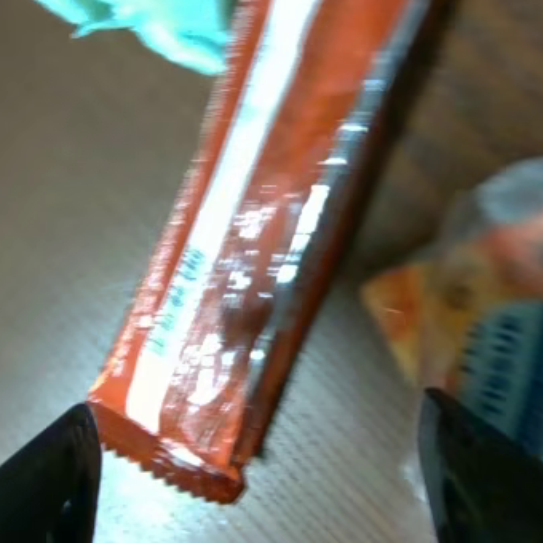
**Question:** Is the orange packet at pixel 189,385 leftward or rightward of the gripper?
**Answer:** In the photo, the orange packet at pixel 189,385 is found to the left of the gripper.

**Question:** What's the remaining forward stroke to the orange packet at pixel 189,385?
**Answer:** Along where the gripper points, the separation between its tips and the orange packet at pixel 189,385 is 2.9 cm.

